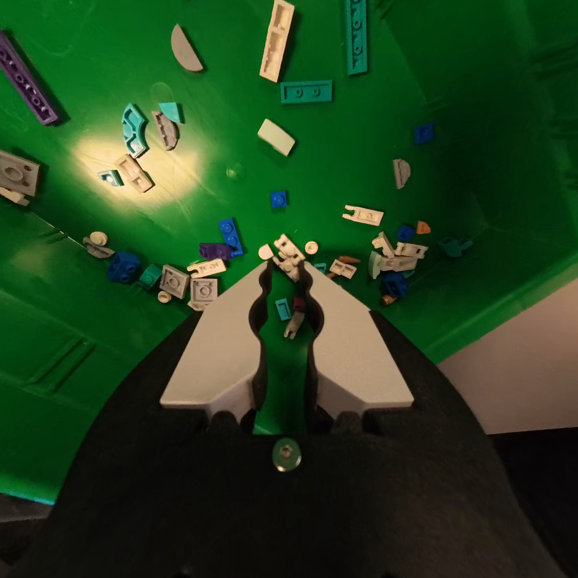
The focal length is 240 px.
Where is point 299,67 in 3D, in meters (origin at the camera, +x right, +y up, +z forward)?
(0.005, 0.100, 0.110)

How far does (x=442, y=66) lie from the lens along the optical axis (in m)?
0.100

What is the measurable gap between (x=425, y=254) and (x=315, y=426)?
0.446 ft

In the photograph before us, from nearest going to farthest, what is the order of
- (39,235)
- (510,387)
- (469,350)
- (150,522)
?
(150,522) < (39,235) < (469,350) < (510,387)

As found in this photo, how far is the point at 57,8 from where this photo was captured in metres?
0.095

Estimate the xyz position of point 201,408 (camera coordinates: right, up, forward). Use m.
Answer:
(-0.023, -0.031, 0.062)

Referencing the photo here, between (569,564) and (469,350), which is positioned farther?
(569,564)

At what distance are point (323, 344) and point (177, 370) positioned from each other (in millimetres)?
46

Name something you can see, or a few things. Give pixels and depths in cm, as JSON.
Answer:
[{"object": "small white assembly", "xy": [288, 258], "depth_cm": 15.1}]

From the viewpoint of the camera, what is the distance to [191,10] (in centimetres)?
9.8

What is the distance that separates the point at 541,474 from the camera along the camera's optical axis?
0.979ft

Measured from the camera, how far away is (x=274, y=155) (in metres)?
0.125

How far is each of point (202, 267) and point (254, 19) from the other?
11.6cm

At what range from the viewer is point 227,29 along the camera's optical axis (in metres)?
0.102

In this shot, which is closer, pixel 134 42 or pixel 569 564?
pixel 134 42

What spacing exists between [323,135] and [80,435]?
16.6 cm

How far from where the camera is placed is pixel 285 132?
0.396 ft

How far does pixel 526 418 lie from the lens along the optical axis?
0.269 m
